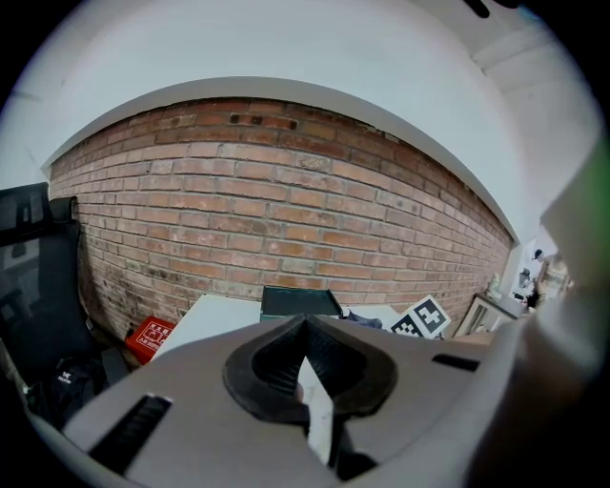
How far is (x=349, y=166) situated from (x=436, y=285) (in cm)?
79.6

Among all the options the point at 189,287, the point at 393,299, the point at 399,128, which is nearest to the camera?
the point at 399,128

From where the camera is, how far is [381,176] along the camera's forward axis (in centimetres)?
46.2

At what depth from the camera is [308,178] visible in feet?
1.43

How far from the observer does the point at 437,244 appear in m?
0.57

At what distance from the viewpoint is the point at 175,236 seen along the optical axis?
419 millimetres

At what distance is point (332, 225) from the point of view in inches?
18.88

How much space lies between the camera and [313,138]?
407mm

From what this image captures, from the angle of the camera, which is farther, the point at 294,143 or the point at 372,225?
the point at 372,225

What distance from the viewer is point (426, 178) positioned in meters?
0.49

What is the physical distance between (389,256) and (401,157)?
15.89 inches

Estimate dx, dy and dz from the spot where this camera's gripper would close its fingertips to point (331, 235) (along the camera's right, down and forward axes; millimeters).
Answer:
(83, -80, 378)

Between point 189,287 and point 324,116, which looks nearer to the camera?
point 324,116

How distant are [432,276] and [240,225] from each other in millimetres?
932

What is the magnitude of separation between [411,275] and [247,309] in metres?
0.72

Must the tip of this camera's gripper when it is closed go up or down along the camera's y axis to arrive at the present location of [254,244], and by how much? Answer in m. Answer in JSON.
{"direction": "up", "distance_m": 0.051}

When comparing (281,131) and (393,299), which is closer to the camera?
(281,131)

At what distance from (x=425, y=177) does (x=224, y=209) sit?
80.6 cm

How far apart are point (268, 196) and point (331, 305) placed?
0.41 metres

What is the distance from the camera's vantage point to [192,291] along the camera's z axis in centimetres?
46.9

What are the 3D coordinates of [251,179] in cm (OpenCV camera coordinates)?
(-16.9, -20.3, 41.8)

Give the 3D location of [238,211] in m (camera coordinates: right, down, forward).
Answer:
(-0.212, -0.105, 0.433)

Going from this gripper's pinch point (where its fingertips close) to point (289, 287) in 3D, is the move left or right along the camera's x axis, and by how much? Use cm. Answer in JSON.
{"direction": "left", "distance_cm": 6.5}

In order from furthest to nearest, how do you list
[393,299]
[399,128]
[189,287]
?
[393,299] > [189,287] > [399,128]

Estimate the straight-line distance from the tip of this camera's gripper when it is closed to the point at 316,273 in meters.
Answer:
0.41

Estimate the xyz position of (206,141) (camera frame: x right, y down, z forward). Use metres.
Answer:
(-0.329, -0.342, 0.365)

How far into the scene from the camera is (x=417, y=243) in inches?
21.51
